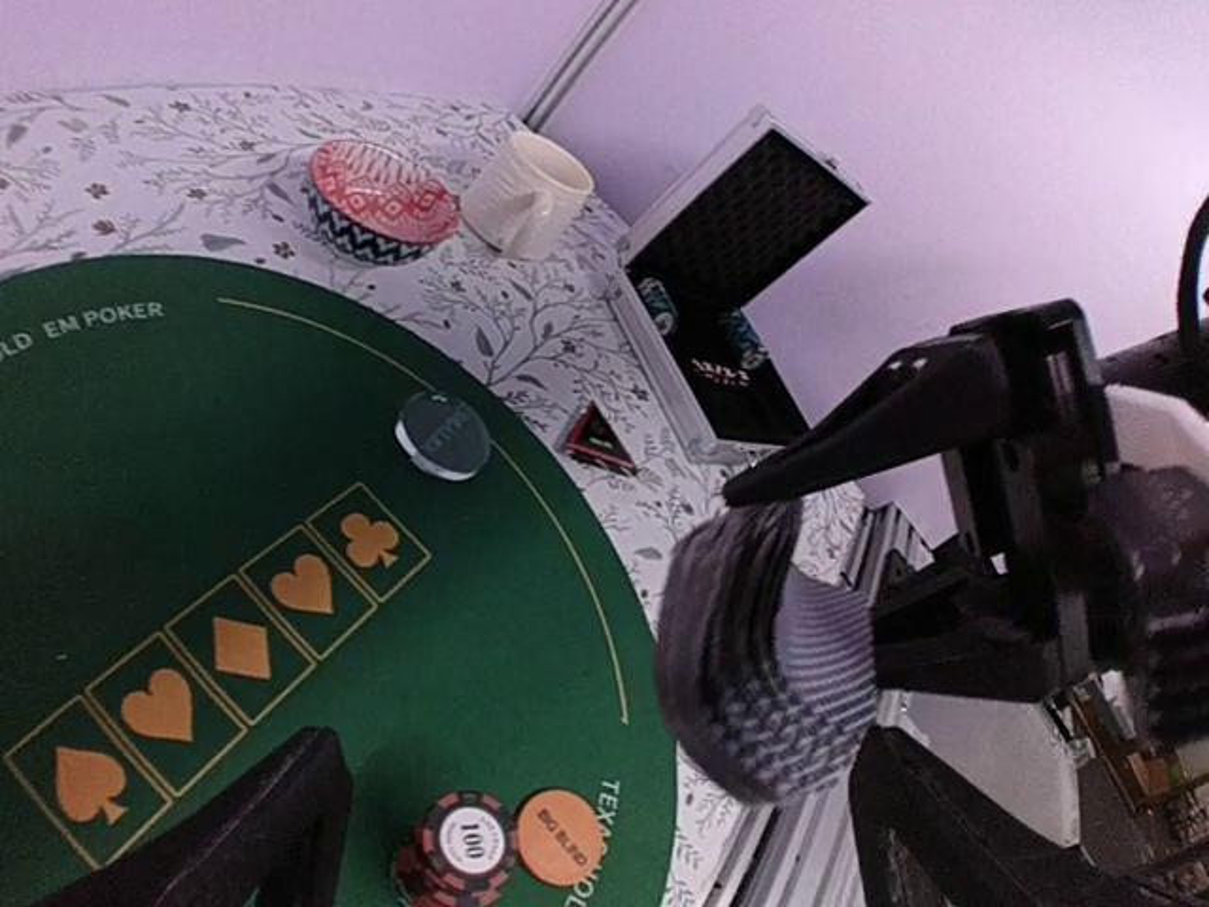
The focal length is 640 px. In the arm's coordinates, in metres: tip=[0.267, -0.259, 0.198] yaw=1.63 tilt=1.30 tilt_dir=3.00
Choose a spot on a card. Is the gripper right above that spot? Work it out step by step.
Card: at (153, 698)
Spot straight below the gripper: (318, 856)
Error right in the image ≈ -0.080 m
Error up in the image ≈ 0.041 m
Image right, in the arm's axes = (cos(yaw), sin(yaw)) = (cos(1.63), sin(1.63)) = (-0.059, 0.998)
Image up, in the arm's axes = (-sin(yaw), cos(yaw)) = (-0.998, -0.059)
Move = error right * image right + error up * image up = -0.080 * (-0.059, 0.998) + 0.041 * (-0.998, -0.059) = (-0.036, -0.082) m
Target = tip + move = (0.267, -0.259) + (-0.036, -0.082) = (0.231, -0.341) m
Length of the move = sqrt((-0.036)^2 + (-0.082)^2) = 0.090 m
Lined up (within 0.02 m)? 0.090 >= 0.02, so no
